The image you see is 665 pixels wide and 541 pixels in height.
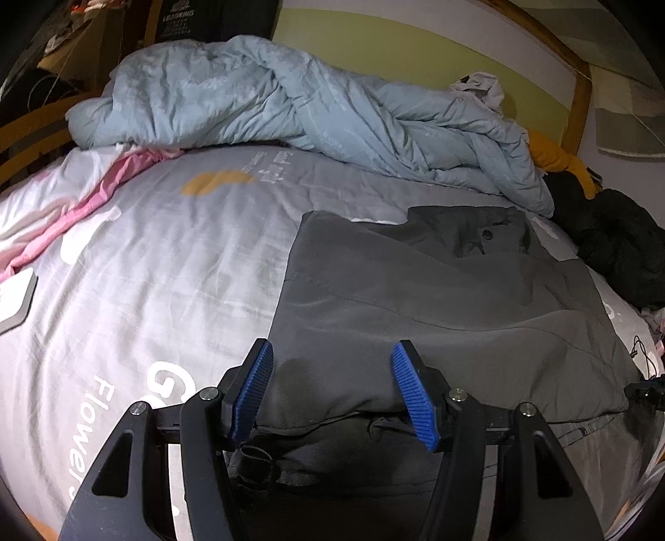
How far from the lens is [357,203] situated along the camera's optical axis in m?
0.42

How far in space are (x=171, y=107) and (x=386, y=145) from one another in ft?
1.61

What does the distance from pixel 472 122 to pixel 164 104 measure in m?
0.77

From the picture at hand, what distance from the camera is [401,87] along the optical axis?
1.710 feet

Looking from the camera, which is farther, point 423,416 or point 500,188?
point 500,188

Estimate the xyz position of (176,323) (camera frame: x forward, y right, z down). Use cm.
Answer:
(17.1, -12.0, 3.5)

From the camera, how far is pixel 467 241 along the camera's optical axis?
12.38 inches

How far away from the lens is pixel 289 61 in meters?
0.45

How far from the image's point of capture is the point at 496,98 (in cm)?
58.7

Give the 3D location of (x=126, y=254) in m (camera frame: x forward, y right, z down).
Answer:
(0.215, -0.225, -0.027)

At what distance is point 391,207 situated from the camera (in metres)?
0.42

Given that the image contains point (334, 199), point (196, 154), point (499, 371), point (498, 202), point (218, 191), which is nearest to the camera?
point (499, 371)

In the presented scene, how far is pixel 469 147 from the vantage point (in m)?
0.57

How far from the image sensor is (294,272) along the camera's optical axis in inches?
8.23

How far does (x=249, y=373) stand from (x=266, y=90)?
62.9 centimetres

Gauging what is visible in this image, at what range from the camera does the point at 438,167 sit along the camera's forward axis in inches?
22.51

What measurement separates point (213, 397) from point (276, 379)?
7.1 cm

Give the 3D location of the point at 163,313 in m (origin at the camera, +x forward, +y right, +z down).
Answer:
(0.175, -0.136, 0.029)

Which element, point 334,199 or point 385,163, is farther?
point 385,163

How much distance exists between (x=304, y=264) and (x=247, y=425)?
0.16 m

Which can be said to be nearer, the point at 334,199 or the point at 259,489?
the point at 259,489

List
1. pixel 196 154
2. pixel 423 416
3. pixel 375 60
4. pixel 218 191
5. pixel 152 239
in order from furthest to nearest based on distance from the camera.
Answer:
pixel 375 60, pixel 196 154, pixel 218 191, pixel 152 239, pixel 423 416

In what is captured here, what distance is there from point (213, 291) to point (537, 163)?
1166 mm
